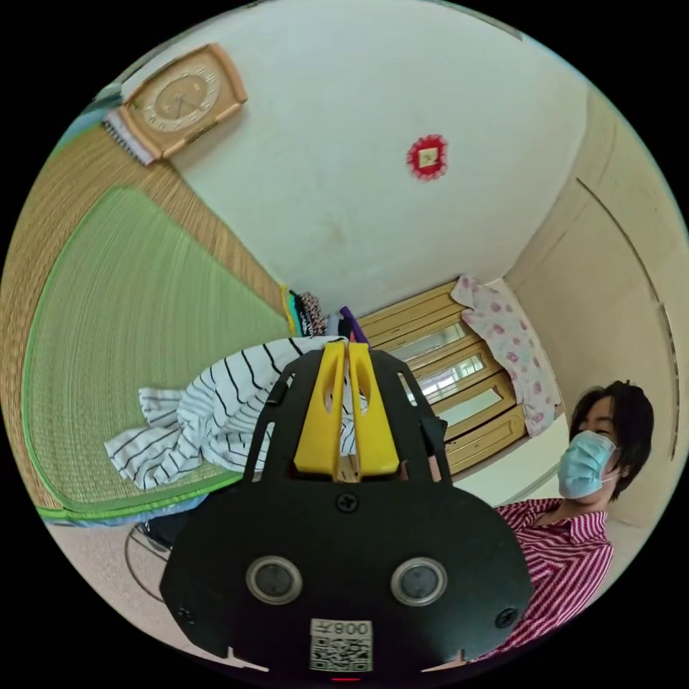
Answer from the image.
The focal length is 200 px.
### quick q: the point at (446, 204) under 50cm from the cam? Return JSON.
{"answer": false}

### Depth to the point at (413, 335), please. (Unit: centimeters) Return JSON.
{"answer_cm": 191.6}

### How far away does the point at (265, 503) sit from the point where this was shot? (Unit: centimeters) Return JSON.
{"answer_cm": 4.6}

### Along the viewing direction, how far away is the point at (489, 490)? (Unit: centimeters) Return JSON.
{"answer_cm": 133.7}

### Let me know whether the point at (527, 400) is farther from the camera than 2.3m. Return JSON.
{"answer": false}

